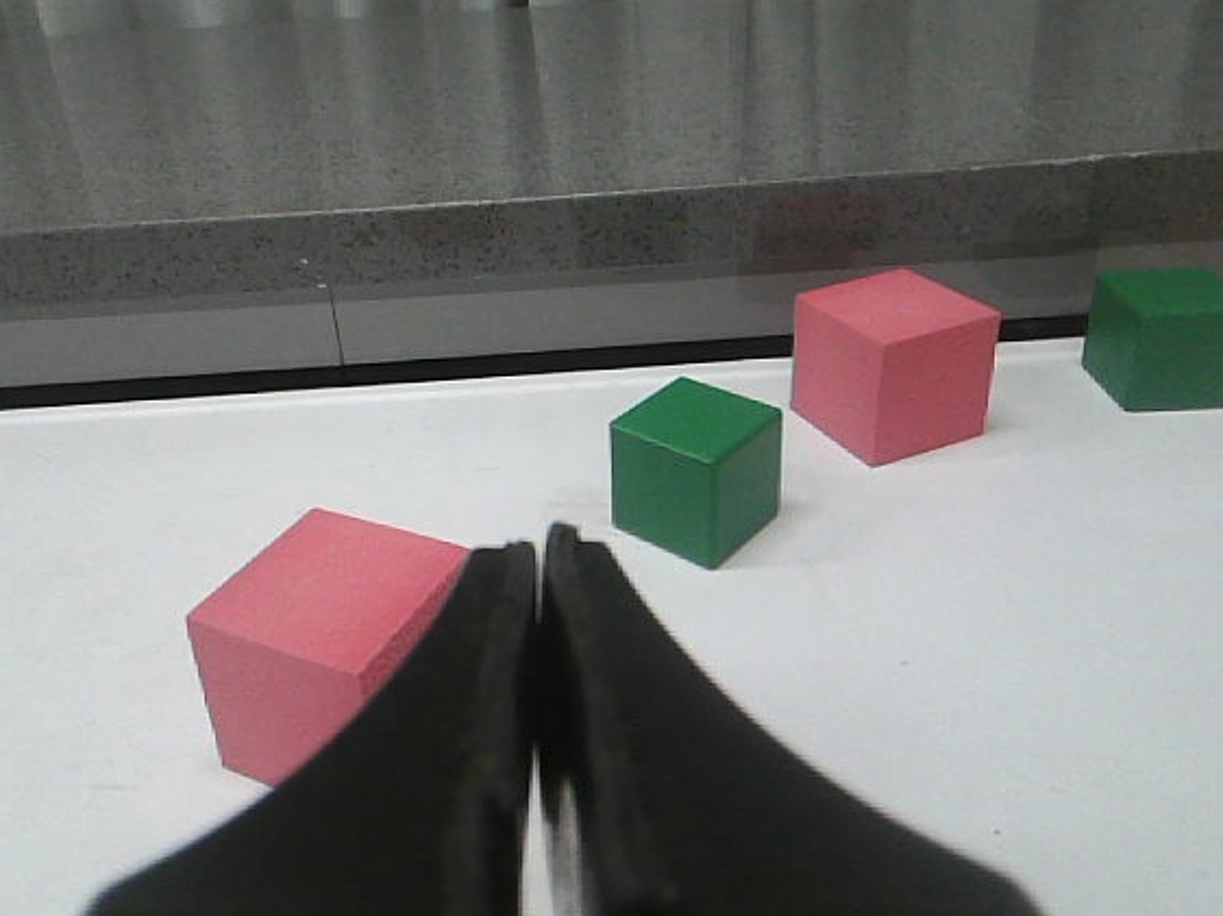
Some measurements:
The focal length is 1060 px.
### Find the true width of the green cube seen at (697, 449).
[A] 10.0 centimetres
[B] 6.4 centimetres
[B] 6.4 centimetres

